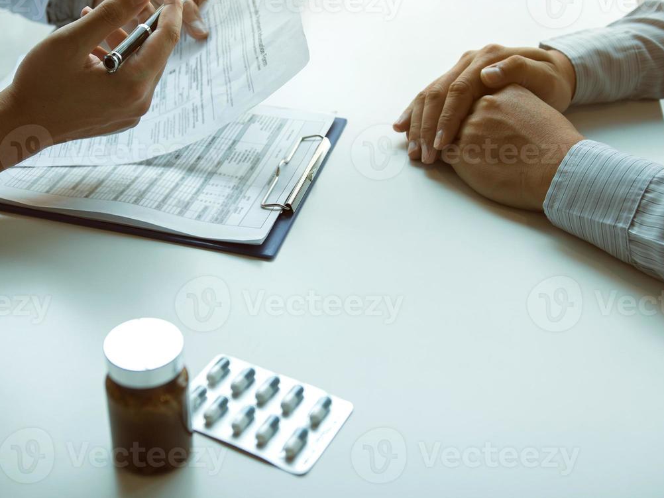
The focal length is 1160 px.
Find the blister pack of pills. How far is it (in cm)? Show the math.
Position in the image: (266, 412)
Endpoints: (190, 385), (334, 435)
Size in pixels = √((334 − 190)² + (435 − 385)²) = 152 px
True size ≈ 9.4 cm
Distance from the camera = focal length × true size ÷ size in pixels = 1160 × 9.4 ÷ 152 = 71.7 cm
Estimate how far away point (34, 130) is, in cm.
86.5
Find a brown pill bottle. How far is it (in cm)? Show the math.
Position in the image: (148, 396)
Endpoints: (142, 317), (152, 474)
Size in pixels = √((152 − 142)² + (474 − 317)²) = 157 px
True size ≈ 8.9 cm
Distance from the camera = focal length × true size ÷ size in pixels = 1160 × 8.9 ÷ 157 = 65.8 cm
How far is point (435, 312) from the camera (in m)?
0.779
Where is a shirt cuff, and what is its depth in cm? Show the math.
Position in the image: (598, 195)
Endpoints: (590, 242), (609, 146)
Size in pixels = √((609 − 590)² + (242 − 146)²) = 98 px
True size ≈ 7.0 cm
Distance from the camera = focal length × true size ÷ size in pixels = 1160 × 7.0 ÷ 98 = 82.9 cm
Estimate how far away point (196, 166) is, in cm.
91.5
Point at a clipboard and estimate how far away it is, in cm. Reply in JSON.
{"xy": [215, 246], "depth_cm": 83.5}
